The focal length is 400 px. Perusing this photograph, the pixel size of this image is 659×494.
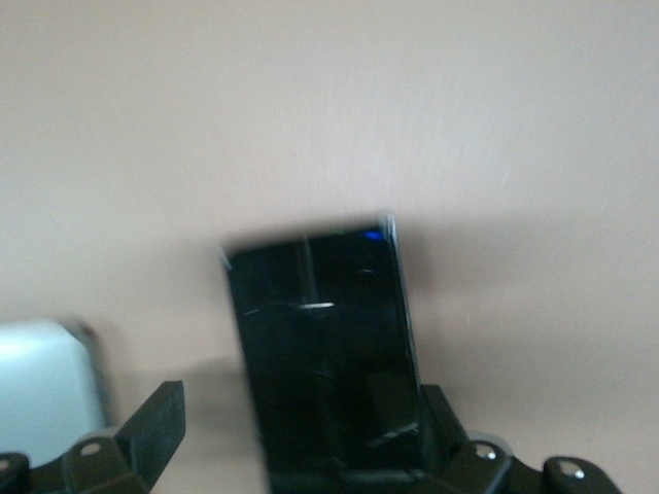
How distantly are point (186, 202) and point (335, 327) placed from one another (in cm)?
8.6

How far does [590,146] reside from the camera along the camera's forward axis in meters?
0.16

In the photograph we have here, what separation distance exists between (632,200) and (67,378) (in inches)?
10.07

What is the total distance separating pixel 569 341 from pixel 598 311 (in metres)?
0.02

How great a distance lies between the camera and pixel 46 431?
185 millimetres

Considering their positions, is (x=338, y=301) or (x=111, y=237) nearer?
(x=338, y=301)

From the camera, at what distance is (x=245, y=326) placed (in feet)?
0.55

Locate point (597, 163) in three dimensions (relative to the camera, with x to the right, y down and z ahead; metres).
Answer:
(0.106, -0.034, 0.157)

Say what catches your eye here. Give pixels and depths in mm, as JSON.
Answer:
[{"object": "laptop", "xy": [46, 382], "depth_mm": 183}, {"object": "phone", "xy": [324, 350], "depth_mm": 163}]

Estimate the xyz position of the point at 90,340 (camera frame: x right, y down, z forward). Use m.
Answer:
(-0.114, 0.043, 0.185)

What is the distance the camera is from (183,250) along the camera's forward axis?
0.587 feet

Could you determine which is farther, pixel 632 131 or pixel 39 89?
pixel 39 89

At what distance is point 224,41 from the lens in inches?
6.67

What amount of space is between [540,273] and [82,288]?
204 mm

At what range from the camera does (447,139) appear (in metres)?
0.16

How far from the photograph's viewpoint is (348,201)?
0.555ft

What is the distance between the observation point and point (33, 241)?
0.19m
